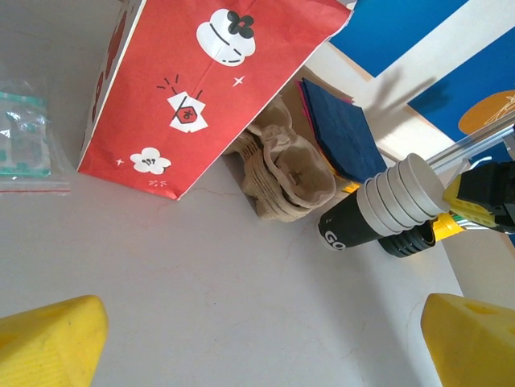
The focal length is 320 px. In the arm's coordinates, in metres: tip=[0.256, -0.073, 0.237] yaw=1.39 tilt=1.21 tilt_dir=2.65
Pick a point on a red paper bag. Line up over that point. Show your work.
Red paper bag: at (194, 68)
Spot straight below the gripper: (79, 384)
Gap right in the image ≈ -0.019 m (measured parallel to the ground, though from here the point appears right of the landing spot)
Gap up in the image ≈ 0.181 m
Image right, in the arm's axes = (cos(yaw), sin(yaw)) = (cos(1.39), sin(1.39)) = (0.180, 0.984)
Image up, in the arm's axes = (-sin(yaw), cos(yaw)) = (-0.984, 0.180)
Move = gap right * image right + gap up * image up = -0.019 * (0.180, 0.984) + 0.181 * (-0.984, 0.180) = (-0.182, 0.014) m
Target = tip + move = (0.256, -0.073) + (-0.182, 0.014) = (0.074, -0.059) m
Length of the move = sqrt((-0.182)^2 + 0.014^2) = 0.183 m
Lined up already (within 0.02 m)? 0.183 >= 0.02, so no
